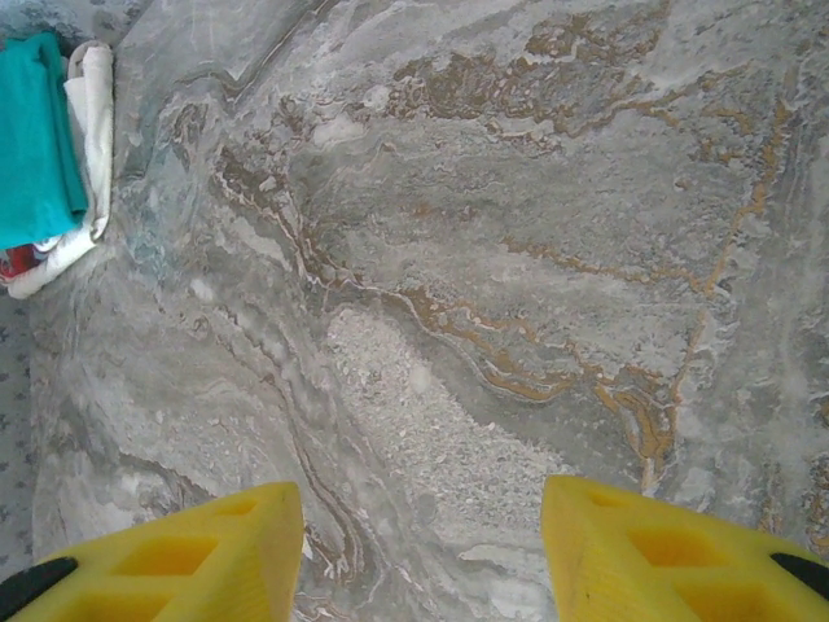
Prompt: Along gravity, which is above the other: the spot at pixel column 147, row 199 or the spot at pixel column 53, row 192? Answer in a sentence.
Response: Of the spot at pixel column 147, row 199 and the spot at pixel column 53, row 192, the spot at pixel column 53, row 192 is higher.

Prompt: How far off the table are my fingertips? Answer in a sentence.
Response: The fingertips are 99mm off the table.

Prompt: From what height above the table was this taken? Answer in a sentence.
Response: The camera is 172mm above the table.

